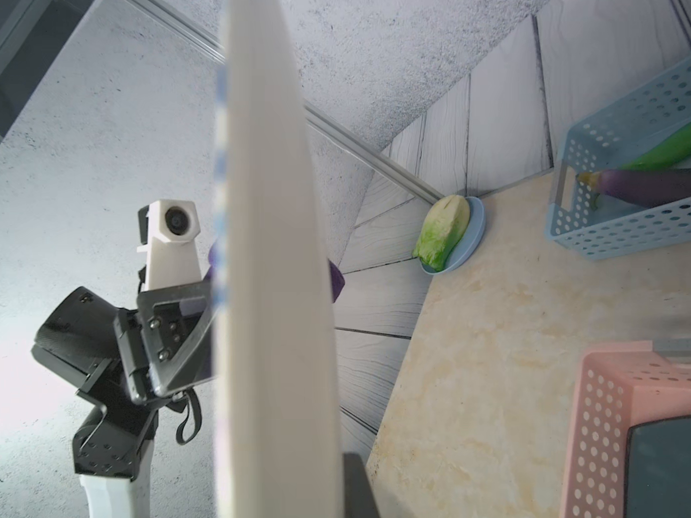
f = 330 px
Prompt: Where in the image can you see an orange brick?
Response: The camera can't see the orange brick from here.

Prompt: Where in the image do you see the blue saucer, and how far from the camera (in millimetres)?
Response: (473,237), 763 millimetres

